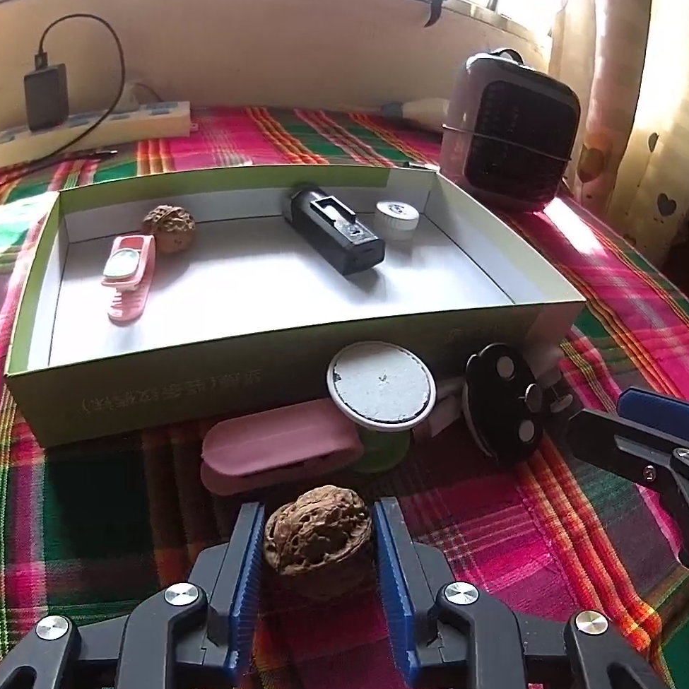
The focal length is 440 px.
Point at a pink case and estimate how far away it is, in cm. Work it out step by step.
Pixel: (297, 441)
Edge pixels: (202, 463), (355, 429)
Apparent span = sqrt((355 - 202)**2 + (463 - 429)**2) = 157 px
True span ~ 4.4 cm
Depth = focal length * true span / apparent span = 440 * 4.4 / 157 = 12.3 cm
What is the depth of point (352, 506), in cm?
10.8
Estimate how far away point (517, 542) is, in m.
0.134
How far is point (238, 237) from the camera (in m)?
0.226
